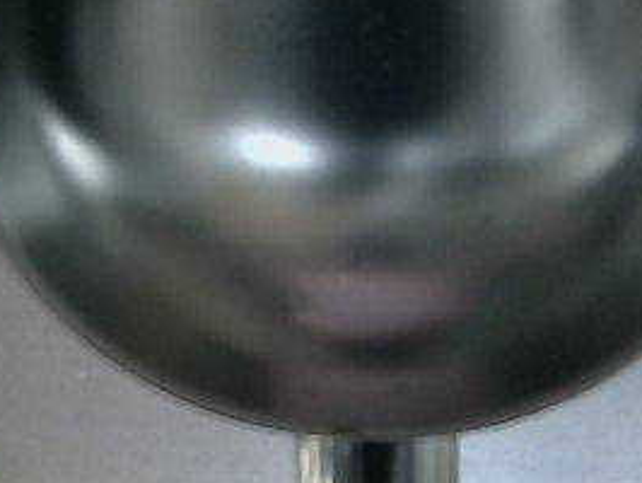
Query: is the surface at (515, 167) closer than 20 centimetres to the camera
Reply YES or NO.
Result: YES
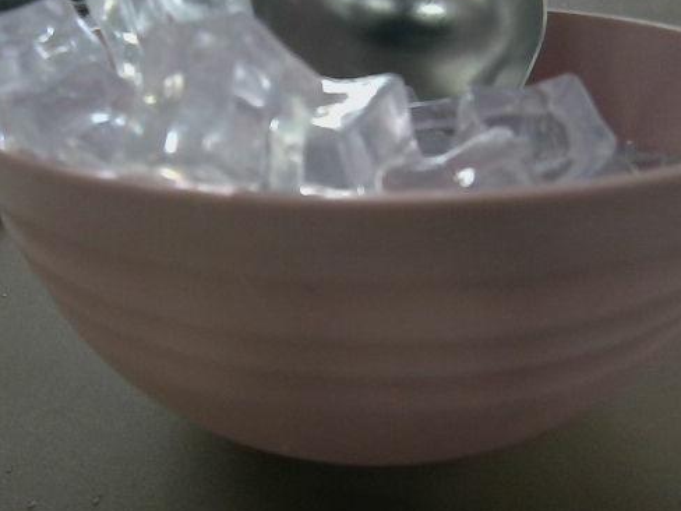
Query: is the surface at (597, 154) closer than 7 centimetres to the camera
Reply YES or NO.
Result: NO
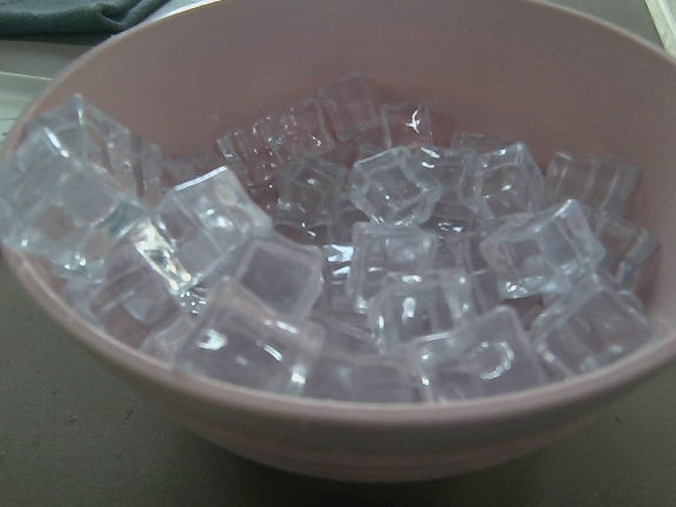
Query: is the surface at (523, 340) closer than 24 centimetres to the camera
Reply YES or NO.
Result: YES
